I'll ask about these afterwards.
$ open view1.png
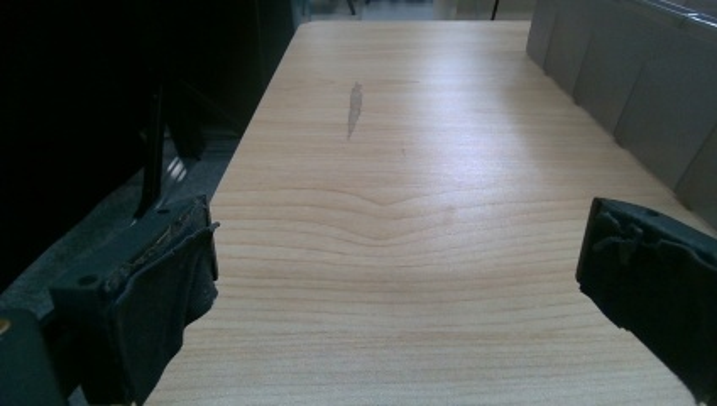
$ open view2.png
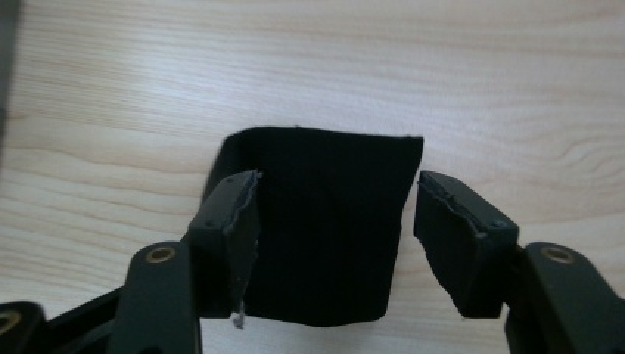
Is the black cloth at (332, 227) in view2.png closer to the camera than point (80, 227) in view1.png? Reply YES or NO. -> YES
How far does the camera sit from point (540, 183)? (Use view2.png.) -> 16.2 centimeters
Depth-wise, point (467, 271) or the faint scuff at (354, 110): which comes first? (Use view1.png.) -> Point (467, 271)
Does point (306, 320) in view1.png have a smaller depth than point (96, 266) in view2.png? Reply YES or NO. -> YES
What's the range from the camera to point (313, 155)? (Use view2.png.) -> 16.0 centimeters
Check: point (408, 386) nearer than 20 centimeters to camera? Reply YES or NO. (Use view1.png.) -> YES
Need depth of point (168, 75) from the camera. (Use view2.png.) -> 16.5 centimeters
